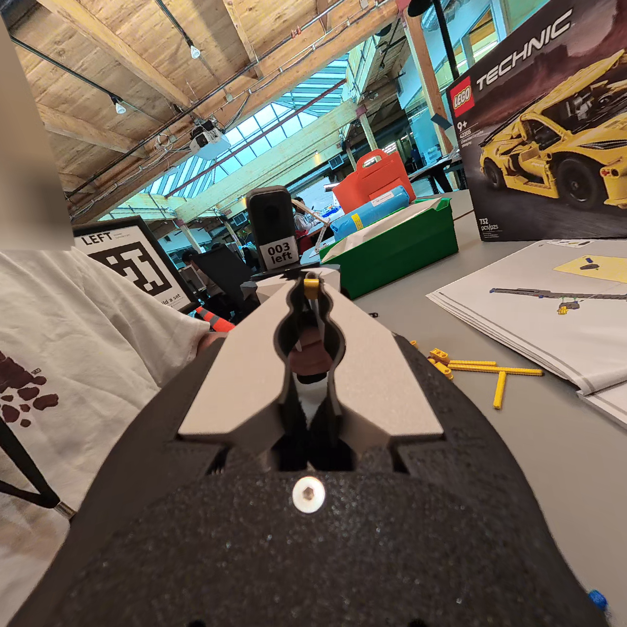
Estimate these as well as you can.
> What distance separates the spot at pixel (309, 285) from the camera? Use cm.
The depth is 14.0 centimetres.
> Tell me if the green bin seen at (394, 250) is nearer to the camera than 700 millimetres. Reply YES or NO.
YES
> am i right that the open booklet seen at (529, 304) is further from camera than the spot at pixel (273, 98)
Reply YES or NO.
NO
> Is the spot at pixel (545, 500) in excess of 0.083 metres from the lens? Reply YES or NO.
YES
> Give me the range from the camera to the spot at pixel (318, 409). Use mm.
Roughly 294 millimetres.
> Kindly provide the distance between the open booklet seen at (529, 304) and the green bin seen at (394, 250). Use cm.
~26.7 centimetres
